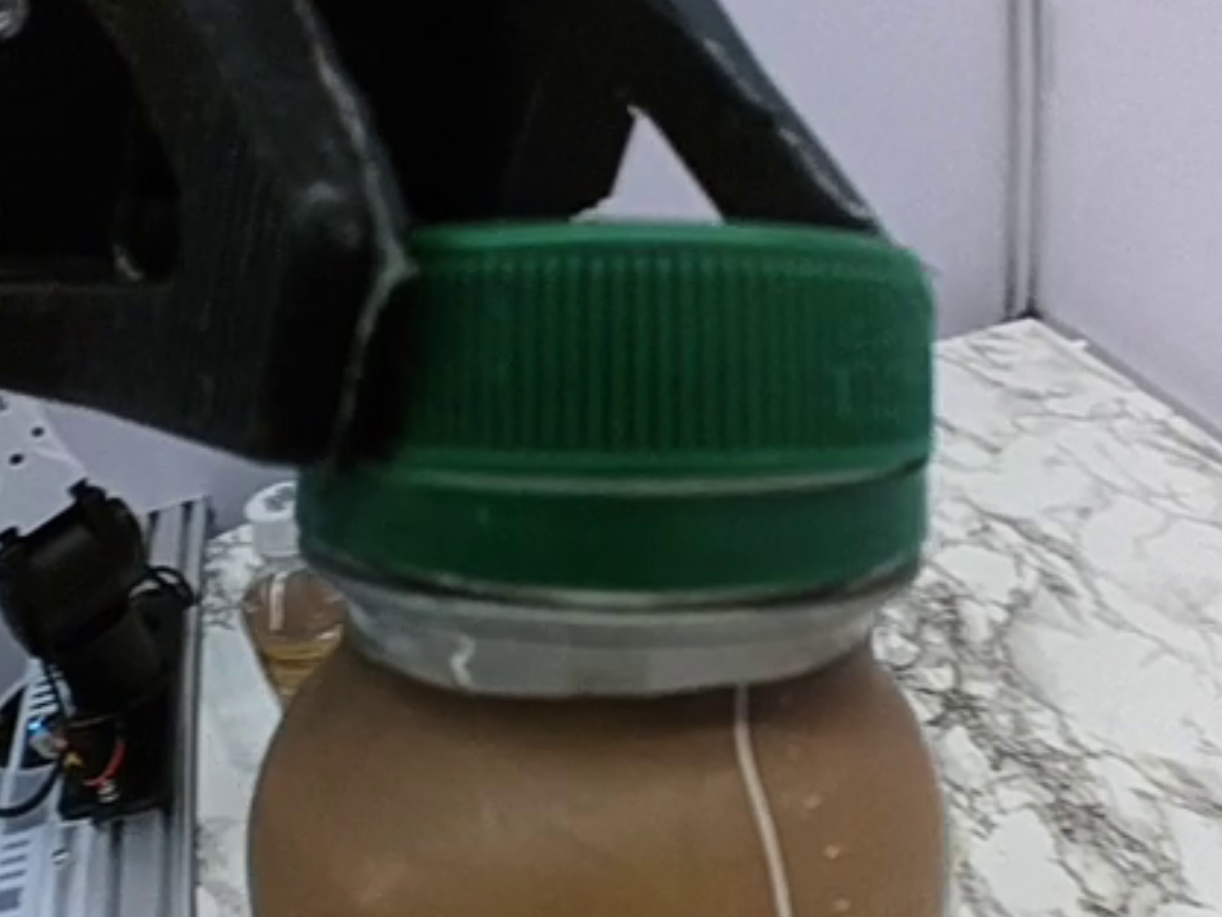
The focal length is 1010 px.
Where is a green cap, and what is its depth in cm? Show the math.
Position in the image: (663, 411)
Opposite edges: (612, 593), (621, 227)
Apparent size = sqrt((621 - 612)**2 + (593 - 227)**2) = 366 px
True size ~ 1.8 cm
Depth = focal length * true size / apparent size = 1010 * 1.8 / 366 = 5.0 cm
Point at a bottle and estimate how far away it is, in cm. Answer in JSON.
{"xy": [599, 821], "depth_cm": 5.3}
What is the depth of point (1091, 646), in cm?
48.5
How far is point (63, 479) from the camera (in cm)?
47.6
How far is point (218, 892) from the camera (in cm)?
45.1
